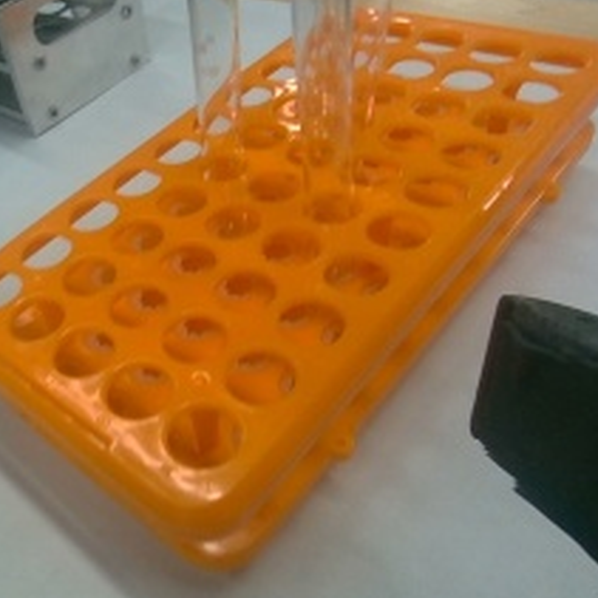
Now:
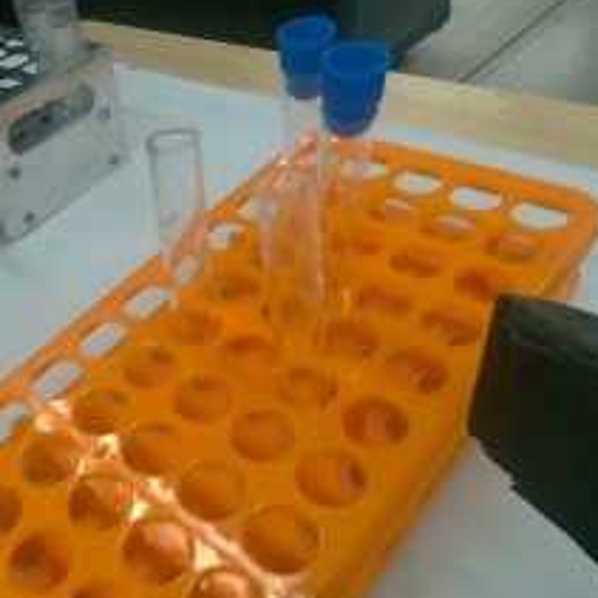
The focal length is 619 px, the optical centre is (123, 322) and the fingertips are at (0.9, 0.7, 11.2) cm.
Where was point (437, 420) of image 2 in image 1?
[455, 228]
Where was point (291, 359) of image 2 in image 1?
[318, 188]
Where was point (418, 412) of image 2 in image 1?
[436, 221]
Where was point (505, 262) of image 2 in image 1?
[523, 104]
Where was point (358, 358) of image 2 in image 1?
[381, 185]
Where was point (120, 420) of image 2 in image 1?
[156, 243]
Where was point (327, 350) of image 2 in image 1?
[351, 178]
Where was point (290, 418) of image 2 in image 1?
[317, 231]
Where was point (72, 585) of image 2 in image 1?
[115, 365]
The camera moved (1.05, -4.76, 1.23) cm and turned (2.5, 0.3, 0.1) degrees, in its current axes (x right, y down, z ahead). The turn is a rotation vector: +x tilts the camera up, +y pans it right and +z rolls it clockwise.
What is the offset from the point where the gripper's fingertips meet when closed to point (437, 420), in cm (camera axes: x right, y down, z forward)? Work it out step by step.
Same point in image 1: (455, 228)
Lens distortion: small
With the camera's turn undone = (455, 228) rotated by (-2.5, -0.3, -0.1) degrees = (449, 255)
Parallax in y = 255 - 420 = -165 px
Pixels from centre = 255 - 322 = -67 px
Depth = (focal length * move down - pixels from centre * move ahead) / parallax = (619 * (-4.76) - (-67) * 1.23) / (-165) = (-2946.44 - (-82.41)) / (-165) = -2864.03 / (-165) = 17.4 cm
Right of the camera = (x - centre x) * depth / focal length = (437 - 123) * 17.4 / 619 = 8.8 cm
Down from the camera = (y - centre y) * depth / focal length = (420 - 322) * 17.4 / 619 = 2.8 cm
From the fingertips = (right, down, depth) - fingertips = (8.8, 2.8, 17.4) - (0.9, 0.7, 11.2) = (7.9, 2.1, 6.2) cm
Between the fingers? no
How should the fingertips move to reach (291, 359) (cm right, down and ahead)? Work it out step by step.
Same point in image 1: (318, 188)
Lens distortion: small
With the camera's turn undone = (318, 188) rotated by (-2.5, -0.3, -0.1) degrees = (313, 216)
Parallax in y = 216 - 359 = -143 px
Pixels from centre = 216 - 322 = -106 px
Depth = (focal length * move down - pixels from centre * move ahead) / parallax = (619 * (-4.76) - (-106) * 1.23) / (-143) = (-2946.44 - (-130.38)) / (-143) = -2816.06 / (-143) = 19.7 cm
Right of the camera = (x - centre x) * depth / focal length = (291 - 123) * 19.7 / 619 = 5.3 cm
Down from the camera = (y - centre y) * depth / focal length = (359 - 322) * 19.7 / 619 = 1.2 cm
From the fingertips = (right, down, depth) - fingertips = (5.3, 1.2, 19.7) - (0.9, 0.7, 11.2) = (4.4, 0.5, 8.5) cm
Between the fingers? no
